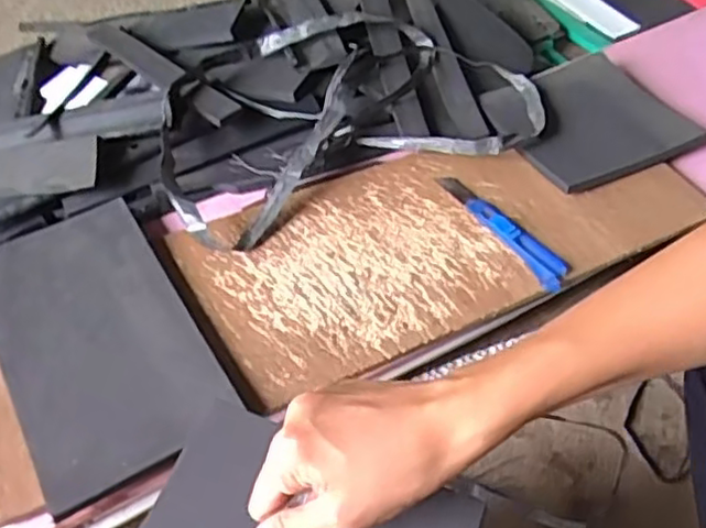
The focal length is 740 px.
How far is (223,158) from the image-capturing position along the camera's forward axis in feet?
2.55

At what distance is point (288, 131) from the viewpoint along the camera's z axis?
787 mm

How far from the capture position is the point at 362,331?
65.9 cm

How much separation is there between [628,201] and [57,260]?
1.827 ft

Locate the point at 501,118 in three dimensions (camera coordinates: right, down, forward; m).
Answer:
(0.166, -0.163, 0.809)

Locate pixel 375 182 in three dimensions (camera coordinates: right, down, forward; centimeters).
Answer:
(2.4, -8.7, 77.8)

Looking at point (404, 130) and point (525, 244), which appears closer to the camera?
point (525, 244)

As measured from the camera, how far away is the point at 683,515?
0.61 metres

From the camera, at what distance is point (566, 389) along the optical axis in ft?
1.04

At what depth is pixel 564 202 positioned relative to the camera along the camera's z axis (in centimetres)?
74.5

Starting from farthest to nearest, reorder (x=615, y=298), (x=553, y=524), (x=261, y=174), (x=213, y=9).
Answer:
1. (x=213, y=9)
2. (x=261, y=174)
3. (x=553, y=524)
4. (x=615, y=298)

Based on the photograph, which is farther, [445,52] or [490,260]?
[445,52]

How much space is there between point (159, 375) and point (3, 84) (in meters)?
0.52

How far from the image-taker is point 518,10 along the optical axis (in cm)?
103.2

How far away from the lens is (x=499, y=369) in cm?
32.2

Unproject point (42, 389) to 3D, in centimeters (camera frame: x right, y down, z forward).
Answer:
(-24.6, 9.9, 60.8)

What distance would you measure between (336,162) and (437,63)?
17.5 cm

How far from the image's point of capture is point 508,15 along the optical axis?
103.0cm

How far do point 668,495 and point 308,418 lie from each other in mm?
423

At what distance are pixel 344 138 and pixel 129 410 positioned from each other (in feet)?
1.14

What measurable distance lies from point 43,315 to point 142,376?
11.6cm

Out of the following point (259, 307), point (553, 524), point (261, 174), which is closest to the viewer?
point (553, 524)

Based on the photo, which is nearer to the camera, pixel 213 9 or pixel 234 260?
pixel 234 260
